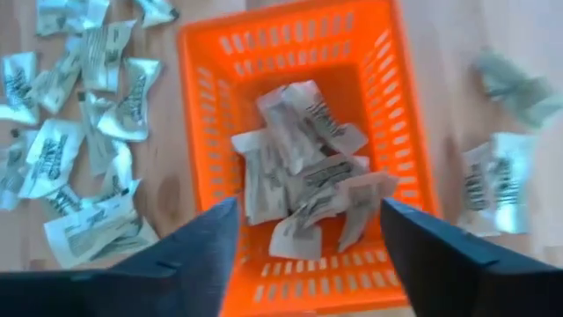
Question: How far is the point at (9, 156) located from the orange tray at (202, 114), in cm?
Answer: 17.4

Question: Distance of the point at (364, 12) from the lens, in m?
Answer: 0.152

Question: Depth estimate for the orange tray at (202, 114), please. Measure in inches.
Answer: 6.1

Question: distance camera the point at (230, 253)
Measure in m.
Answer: 0.093

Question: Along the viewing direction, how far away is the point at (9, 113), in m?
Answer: 0.208

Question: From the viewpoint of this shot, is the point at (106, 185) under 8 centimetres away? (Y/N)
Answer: N

